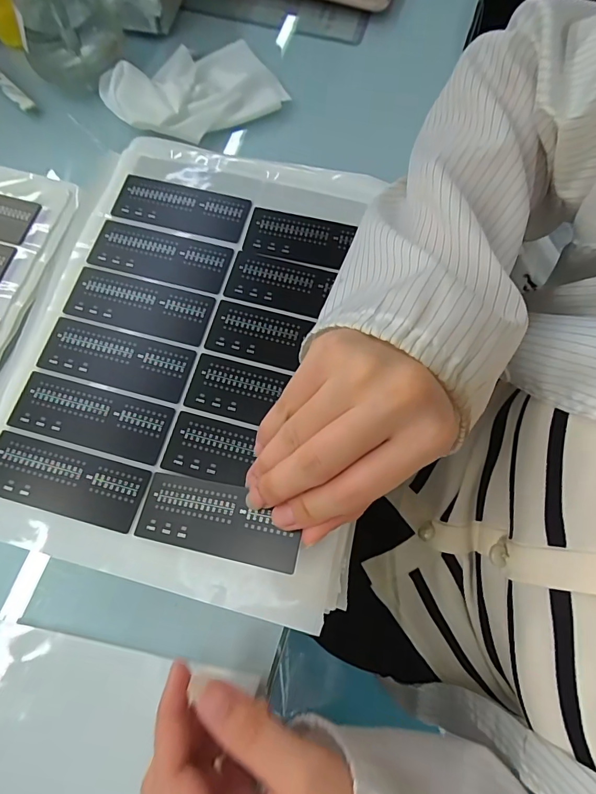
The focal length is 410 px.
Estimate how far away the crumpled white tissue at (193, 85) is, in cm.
35.6
